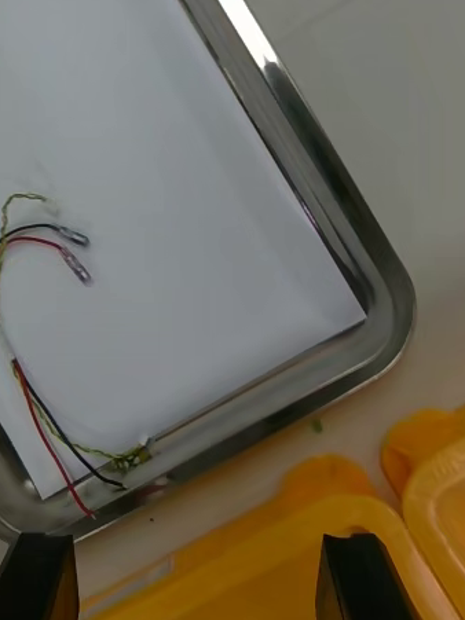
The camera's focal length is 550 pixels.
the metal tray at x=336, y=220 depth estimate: 0.279 m
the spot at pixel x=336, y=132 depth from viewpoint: 0.289 m
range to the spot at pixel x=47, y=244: 0.296 m
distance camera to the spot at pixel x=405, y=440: 0.298 m
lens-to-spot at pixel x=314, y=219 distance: 0.292 m
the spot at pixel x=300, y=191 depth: 0.290 m
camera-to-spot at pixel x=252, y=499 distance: 0.316 m
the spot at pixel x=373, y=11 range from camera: 0.282 m
